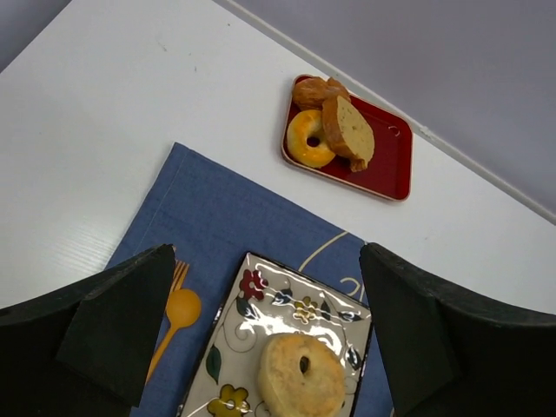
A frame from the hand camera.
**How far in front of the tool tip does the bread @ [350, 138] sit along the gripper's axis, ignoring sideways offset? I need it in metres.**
The bread @ [350, 138]: 0.325 metres.

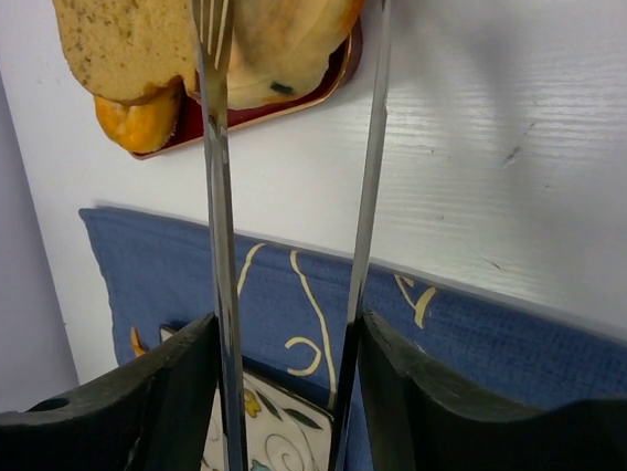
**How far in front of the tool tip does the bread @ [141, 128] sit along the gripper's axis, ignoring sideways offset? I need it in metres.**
The bread @ [141, 128]: 0.185 metres.

